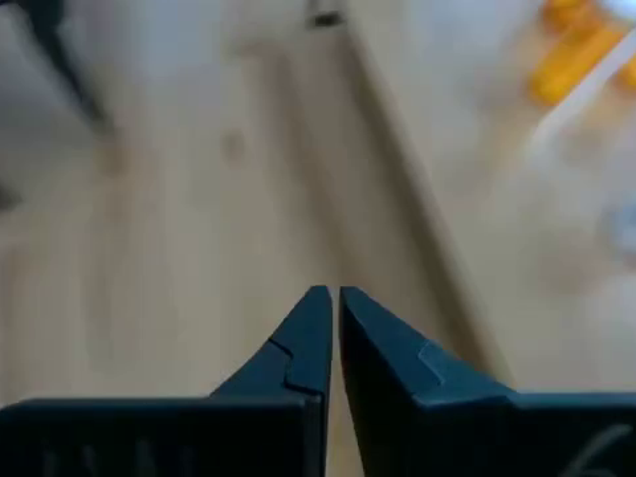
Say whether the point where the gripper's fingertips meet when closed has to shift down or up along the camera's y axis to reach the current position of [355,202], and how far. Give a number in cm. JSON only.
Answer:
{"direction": "up", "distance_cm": 4.0}

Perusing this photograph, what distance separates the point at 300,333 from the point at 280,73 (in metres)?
0.24

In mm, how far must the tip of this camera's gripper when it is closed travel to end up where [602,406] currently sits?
75

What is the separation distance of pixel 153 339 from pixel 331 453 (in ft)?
0.31

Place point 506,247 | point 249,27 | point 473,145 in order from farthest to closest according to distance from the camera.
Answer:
point 249,27 > point 473,145 > point 506,247

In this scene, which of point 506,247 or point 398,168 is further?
point 398,168

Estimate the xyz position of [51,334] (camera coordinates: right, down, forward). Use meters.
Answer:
(-0.122, 0.044, 0.191)

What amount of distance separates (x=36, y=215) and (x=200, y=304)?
0.10 m

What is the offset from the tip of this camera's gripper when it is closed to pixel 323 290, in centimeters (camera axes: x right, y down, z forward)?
(-0.5, -0.7, -0.7)

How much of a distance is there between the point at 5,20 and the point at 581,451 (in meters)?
0.35

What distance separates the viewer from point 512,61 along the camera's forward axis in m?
0.25

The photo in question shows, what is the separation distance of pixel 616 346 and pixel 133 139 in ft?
0.84

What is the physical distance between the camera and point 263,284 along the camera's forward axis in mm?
218

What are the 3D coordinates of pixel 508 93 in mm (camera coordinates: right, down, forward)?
(103, -79, 238)

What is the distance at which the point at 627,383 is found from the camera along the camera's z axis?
0.18 meters

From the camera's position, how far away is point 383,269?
9.13 inches

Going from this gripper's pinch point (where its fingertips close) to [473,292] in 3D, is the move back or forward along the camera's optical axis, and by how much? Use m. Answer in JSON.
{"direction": "forward", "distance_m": 0.075}

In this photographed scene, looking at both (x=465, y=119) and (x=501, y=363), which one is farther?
(x=465, y=119)

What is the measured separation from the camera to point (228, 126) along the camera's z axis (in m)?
0.26

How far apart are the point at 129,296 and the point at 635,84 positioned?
30.5cm

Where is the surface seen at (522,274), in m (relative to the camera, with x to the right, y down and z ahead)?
(0.089, 0.016, 0.190)

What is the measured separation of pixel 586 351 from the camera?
17.9 centimetres

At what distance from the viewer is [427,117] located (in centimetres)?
22.1

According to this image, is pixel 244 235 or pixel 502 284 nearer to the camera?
pixel 502 284

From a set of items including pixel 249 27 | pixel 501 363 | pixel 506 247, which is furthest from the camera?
pixel 249 27

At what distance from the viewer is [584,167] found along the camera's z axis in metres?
0.22

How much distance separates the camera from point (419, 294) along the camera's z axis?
9.02 inches
